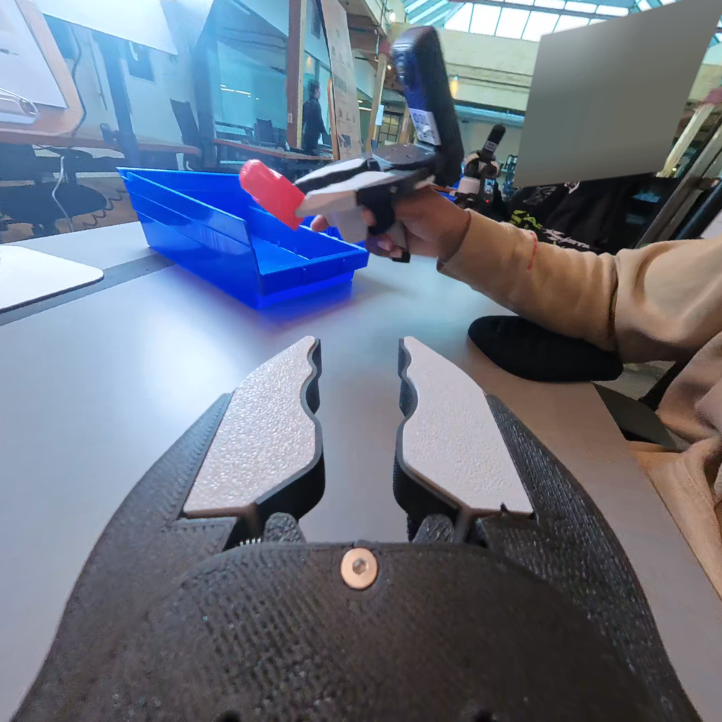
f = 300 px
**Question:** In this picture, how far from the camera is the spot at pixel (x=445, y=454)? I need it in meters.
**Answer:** 0.075 m

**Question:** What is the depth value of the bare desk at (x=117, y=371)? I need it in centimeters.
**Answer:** 24.5 cm

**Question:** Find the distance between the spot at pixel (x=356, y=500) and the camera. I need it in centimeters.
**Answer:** 18.8 cm

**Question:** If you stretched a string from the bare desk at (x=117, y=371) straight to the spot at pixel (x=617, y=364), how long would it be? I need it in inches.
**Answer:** 20.8 in

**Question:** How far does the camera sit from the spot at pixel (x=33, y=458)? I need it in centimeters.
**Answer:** 17.8 cm

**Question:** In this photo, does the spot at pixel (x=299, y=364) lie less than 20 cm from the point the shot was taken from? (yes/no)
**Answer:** yes

